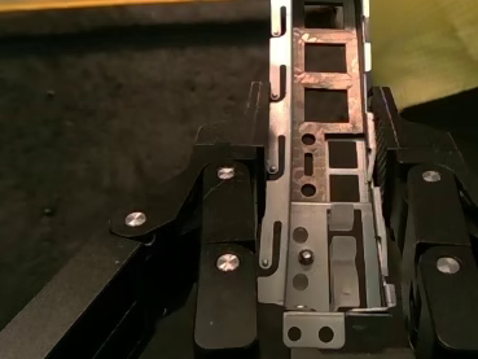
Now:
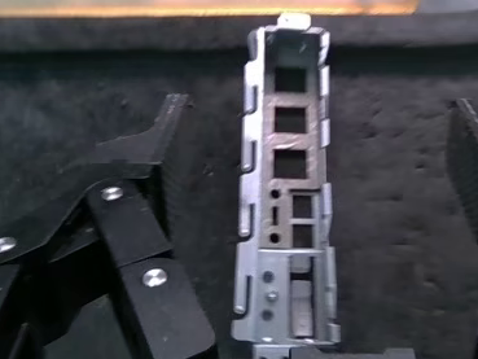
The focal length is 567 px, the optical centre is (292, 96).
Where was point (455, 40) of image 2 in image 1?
[261, 17]
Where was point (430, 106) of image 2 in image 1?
[239, 67]
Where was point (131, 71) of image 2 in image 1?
[8, 53]
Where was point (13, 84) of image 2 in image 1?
out of view
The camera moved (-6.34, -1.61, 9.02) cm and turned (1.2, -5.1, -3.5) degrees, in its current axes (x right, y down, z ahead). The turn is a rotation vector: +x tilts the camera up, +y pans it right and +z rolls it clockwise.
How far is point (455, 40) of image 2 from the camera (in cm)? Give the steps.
Same point in image 1: (261, 17)
Lens distortion: small
Without the rotation = (261, 17) rotated by (-1.2, 5.1, 3.5) degrees = (316, 29)
Shift in x = 316 - 455 = -139 px
Pixels from centre = 316 - 292 = 24 px
Depth = (focal length × move right - pixels from centre × move ahead) / shift = (567 × (-6.34) - 24 × 9.02) / (-139) = (-3594.78 - 216.48) / (-139) = -3811.26 / (-139) = 27.4 cm
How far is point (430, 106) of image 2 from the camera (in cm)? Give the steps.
Same point in image 1: (239, 67)
Lens distortion: small
Without the rotation = (239, 67) rotated by (-1.2, 5.1, 3.5) degrees = (291, 77)
Shift in x = 291 - 430 = -139 px
Pixels from centre = 291 - 292 = -1 px
Depth = (focal length × move right - pixels from centre × move ahead) / shift = (567 × (-6.34) - (-1) × 9.02) / (-139) = (-3594.78 - (-9.02)) / (-139) = -3585.76 / (-139) = 25.8 cm
